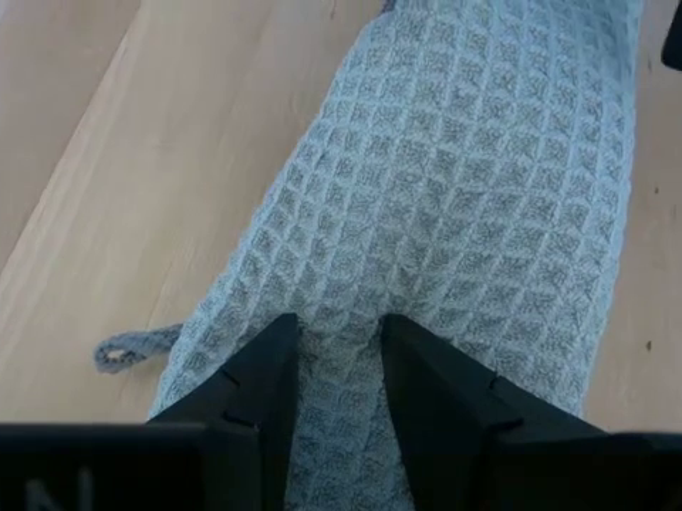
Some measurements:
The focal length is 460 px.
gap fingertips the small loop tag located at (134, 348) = 5cm.
